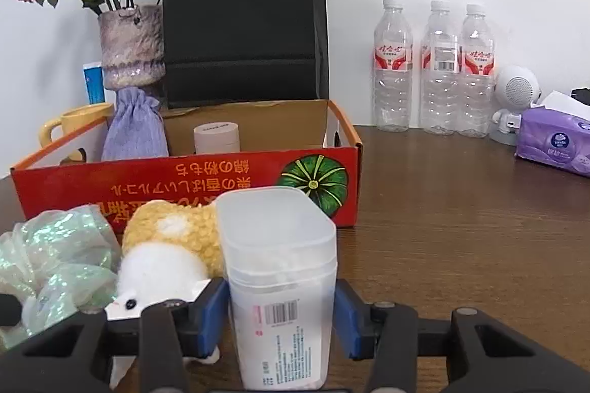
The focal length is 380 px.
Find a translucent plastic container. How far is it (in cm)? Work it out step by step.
Location: (278, 240)
Opposite edges: (230, 296), (335, 281)
Apparent span = sqrt((335 - 230)^2 + (296 - 281)^2) = 106 px
True span ≈ 3.5 cm
Distance from the camera = focal length * true span / apparent span = 380 * 3.5 / 106 = 12.5 cm
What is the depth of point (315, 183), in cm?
29.8
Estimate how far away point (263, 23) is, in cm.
50.8
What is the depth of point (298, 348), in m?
0.129
